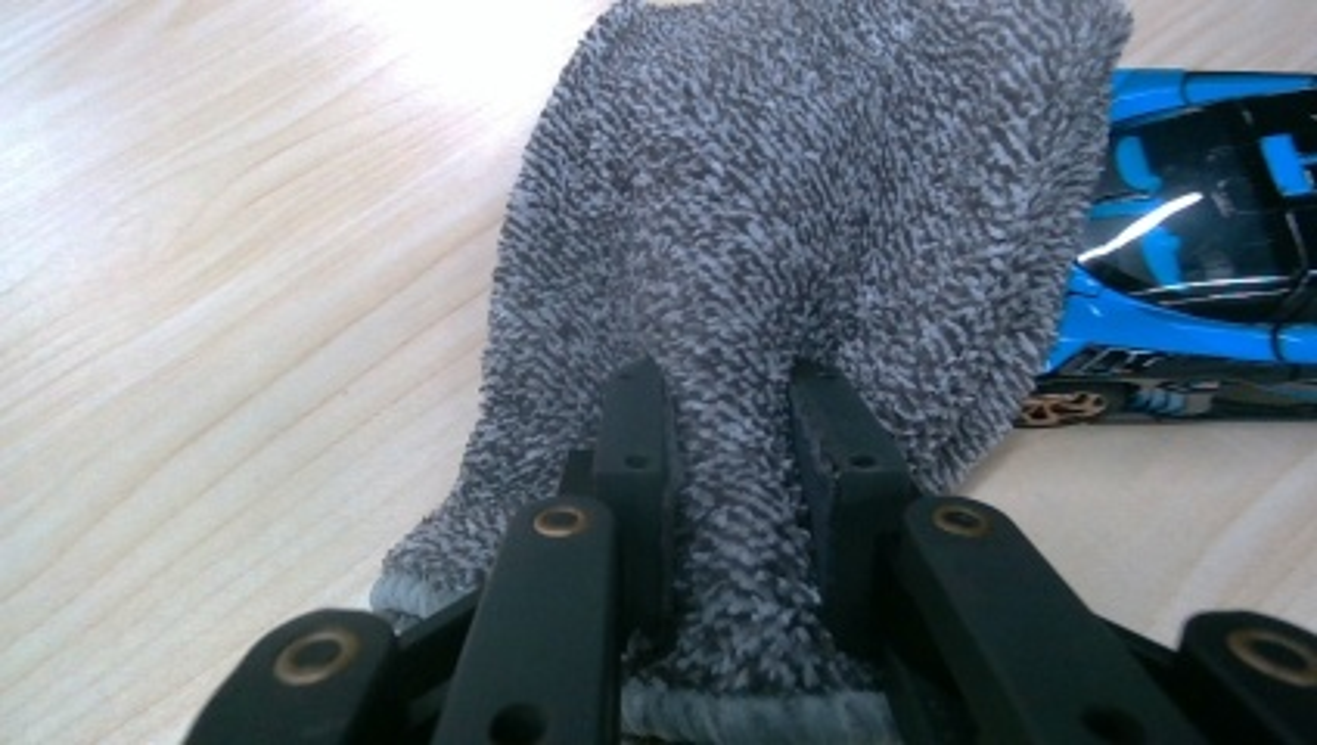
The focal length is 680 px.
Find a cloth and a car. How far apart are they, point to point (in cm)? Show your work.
Cloth: pixel (809, 234), depth: about 9.7 cm
Car: pixel (1194, 234), depth: about 11.2 cm
Offset in the image plane: about 6.8 cm
Depth offset = 11.2 - 9.7 = 1.5 cm
Straight-line distance = sqrt(offset in the image plane^2 + depth offset^2) = sqrt(6.8^2 + 1.5^2) = 7.0 cm
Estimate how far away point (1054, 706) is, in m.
0.047
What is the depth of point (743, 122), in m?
0.103
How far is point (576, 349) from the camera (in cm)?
11.1
